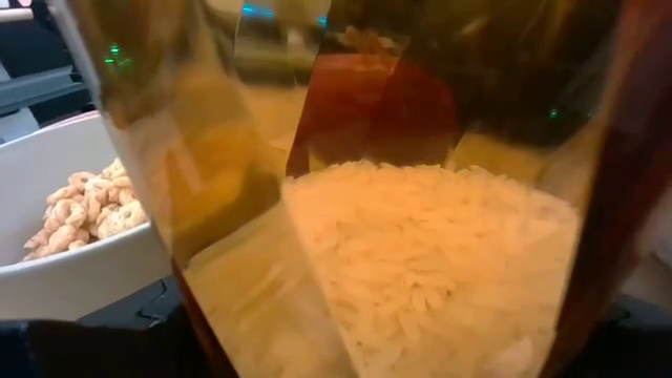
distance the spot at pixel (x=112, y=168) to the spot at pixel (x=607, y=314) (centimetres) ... 24.9
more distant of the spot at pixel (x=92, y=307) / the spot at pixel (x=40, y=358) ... spot at pixel (x=92, y=307)
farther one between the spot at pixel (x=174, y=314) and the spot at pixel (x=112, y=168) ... spot at pixel (x=112, y=168)
